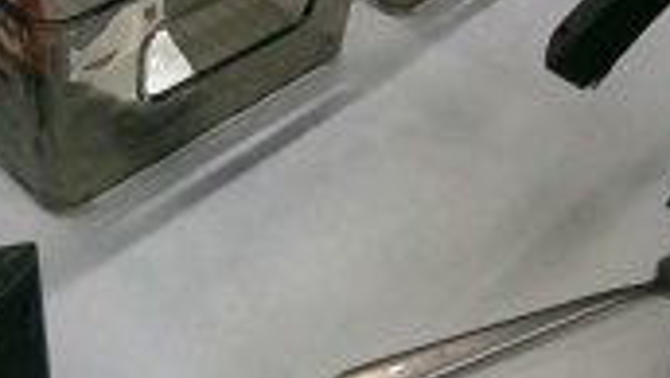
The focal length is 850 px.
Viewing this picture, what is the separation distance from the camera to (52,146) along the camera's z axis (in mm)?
255

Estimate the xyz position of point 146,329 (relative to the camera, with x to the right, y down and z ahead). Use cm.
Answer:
(-5.7, 4.3, 25.3)

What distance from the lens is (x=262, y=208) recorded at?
0.973ft

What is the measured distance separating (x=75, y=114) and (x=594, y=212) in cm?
19.4

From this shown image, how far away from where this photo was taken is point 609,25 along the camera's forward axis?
0.259m

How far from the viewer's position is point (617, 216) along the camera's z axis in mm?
327

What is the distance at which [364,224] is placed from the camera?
0.300 metres

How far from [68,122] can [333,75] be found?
13.4cm

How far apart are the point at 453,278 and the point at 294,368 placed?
6.8 cm

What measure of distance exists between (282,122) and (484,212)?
84 millimetres

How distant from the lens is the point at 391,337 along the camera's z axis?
26.8 cm

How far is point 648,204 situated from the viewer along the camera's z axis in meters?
0.334

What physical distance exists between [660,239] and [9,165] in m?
0.237

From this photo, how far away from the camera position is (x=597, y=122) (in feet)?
1.200

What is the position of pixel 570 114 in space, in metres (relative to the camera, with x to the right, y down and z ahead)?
(0.100, -0.031, 0.367)

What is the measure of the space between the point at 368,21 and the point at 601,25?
0.147m

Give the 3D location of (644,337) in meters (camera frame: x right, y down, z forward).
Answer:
(0.104, 0.050, 0.287)

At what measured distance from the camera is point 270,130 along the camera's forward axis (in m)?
0.325
